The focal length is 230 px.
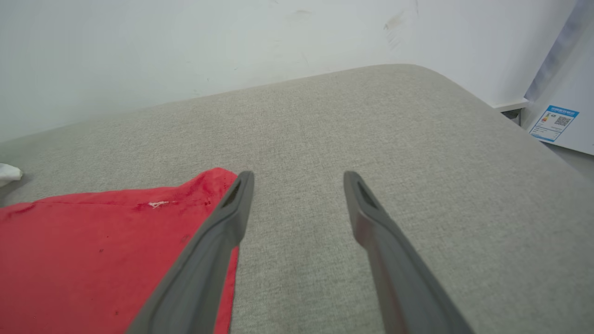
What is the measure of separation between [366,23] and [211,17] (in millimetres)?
327

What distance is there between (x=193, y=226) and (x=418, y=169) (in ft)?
0.665

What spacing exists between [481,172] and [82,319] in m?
0.335

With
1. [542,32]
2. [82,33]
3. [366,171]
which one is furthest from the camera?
[542,32]

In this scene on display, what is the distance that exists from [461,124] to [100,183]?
0.403 metres

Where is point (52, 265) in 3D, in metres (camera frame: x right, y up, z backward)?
(-0.199, -0.082, -0.174)

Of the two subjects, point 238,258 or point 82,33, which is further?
point 82,33

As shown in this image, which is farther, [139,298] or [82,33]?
[82,33]

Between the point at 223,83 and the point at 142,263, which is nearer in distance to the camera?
the point at 142,263

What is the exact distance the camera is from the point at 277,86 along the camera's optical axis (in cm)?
37.1

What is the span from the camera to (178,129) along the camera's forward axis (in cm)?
30.1

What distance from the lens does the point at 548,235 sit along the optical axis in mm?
157

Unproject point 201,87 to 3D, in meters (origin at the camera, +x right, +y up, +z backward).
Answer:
(-0.225, 0.183, -0.536)

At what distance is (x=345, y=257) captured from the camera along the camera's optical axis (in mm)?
160

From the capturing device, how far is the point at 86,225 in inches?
7.80

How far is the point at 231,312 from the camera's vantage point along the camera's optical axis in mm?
144

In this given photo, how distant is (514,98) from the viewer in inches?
28.23

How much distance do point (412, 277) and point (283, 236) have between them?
122mm

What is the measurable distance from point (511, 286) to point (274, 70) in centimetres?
53.1

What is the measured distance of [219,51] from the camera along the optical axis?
0.489 meters

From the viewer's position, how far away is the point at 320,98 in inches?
12.45

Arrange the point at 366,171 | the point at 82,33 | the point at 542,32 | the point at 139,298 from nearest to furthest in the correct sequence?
the point at 139,298
the point at 366,171
the point at 82,33
the point at 542,32

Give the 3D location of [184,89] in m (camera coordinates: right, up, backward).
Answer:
(-0.264, 0.179, -0.534)
